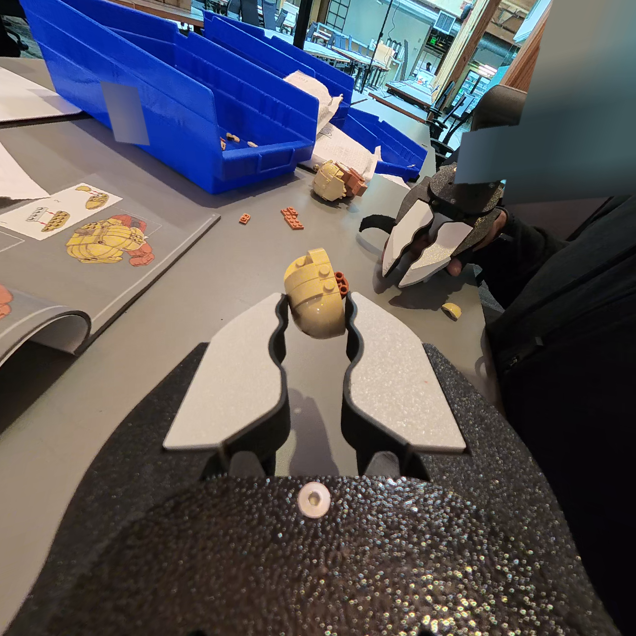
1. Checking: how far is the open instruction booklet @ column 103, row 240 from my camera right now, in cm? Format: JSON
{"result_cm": 22}
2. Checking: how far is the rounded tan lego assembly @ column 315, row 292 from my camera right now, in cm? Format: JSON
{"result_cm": 12}
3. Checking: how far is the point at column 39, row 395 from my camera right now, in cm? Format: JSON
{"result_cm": 14}
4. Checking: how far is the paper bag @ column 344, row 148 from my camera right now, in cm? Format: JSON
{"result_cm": 49}
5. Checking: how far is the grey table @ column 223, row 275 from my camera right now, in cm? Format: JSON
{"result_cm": 24}
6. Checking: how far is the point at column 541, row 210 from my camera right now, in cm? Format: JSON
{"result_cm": 74}
